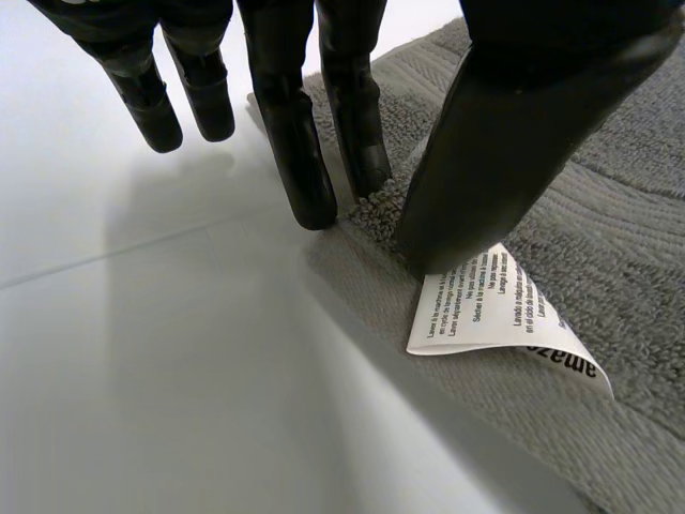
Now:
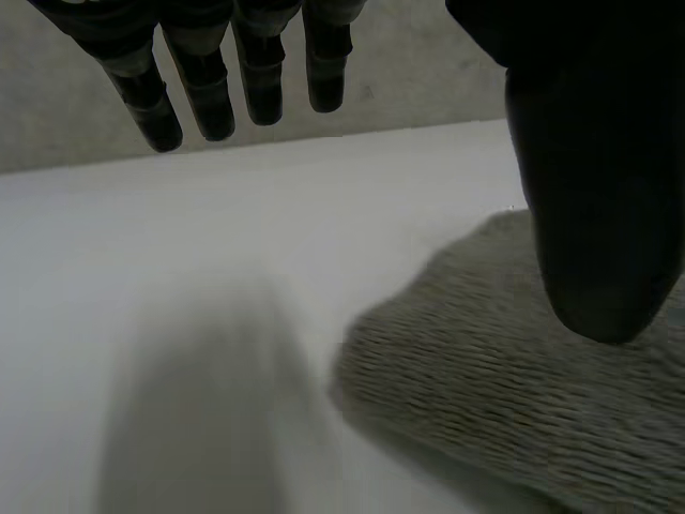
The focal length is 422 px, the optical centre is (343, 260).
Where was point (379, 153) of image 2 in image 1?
out of view
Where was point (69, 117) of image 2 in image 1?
out of view
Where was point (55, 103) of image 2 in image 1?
out of view
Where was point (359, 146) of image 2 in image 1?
out of view
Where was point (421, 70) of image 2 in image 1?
out of view
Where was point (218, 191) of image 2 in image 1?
out of view
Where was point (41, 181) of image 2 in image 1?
out of view
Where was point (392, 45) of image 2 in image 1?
out of view
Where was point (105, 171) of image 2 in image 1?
out of view
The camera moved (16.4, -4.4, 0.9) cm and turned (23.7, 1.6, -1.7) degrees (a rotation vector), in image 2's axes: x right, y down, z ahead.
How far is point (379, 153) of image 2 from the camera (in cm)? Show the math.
Same point in image 1: out of view, so can't triangulate
Depth by eye ≈ 63.7 cm
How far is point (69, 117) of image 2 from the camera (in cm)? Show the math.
Same point in image 1: out of view, so can't triangulate
Depth by eye ≈ 58.4 cm
